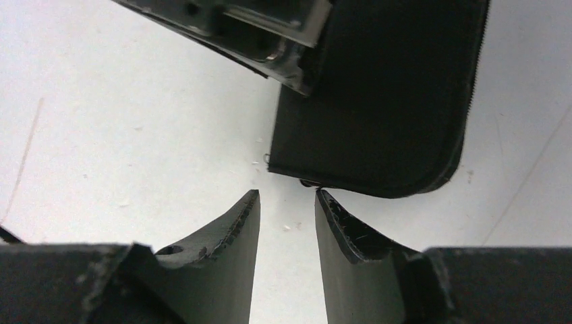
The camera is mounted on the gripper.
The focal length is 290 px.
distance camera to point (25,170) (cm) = 17
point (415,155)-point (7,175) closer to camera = point (415,155)
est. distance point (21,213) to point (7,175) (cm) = 2
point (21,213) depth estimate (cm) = 17
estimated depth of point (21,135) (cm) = 17
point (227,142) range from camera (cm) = 17
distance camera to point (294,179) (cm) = 17
